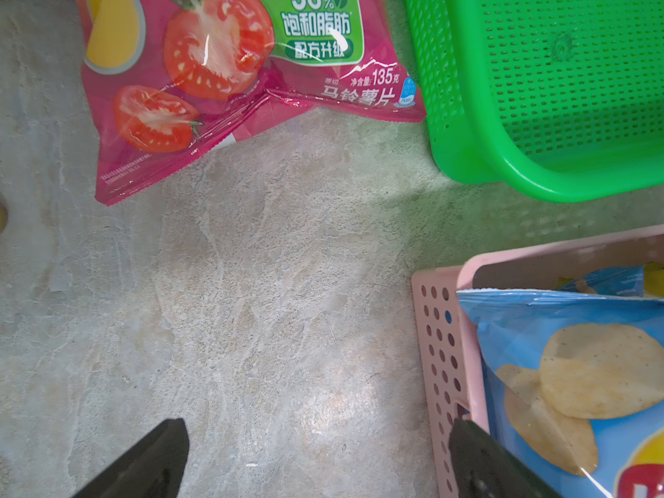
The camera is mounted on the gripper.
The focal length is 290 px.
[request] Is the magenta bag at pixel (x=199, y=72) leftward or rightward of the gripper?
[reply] Left
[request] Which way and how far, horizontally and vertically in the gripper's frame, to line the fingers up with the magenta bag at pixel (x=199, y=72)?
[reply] Left 5.9 cm, then up 10.4 cm
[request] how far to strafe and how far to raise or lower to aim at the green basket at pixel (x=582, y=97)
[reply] Right 25.7 cm, then up 9.9 cm
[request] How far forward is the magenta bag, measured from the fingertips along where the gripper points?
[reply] 10.1 cm
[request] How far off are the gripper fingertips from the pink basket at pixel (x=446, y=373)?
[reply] 13.9 cm
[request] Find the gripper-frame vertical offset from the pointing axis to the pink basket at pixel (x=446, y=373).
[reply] Down 6.6 cm
